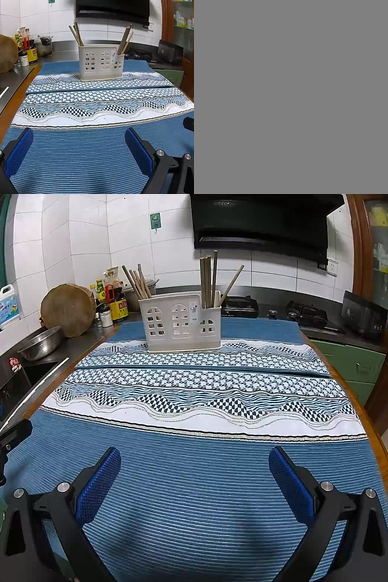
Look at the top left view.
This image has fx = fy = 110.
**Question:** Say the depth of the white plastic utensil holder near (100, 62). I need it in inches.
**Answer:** 17.3 in.

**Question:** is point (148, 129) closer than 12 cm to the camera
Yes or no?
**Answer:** No.

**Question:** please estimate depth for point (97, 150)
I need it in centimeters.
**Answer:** 21.4 cm.

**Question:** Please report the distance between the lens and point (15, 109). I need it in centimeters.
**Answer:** 29.4 cm.

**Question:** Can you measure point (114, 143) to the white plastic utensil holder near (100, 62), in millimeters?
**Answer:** 314 mm.

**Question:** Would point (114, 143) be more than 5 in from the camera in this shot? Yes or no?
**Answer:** Yes.

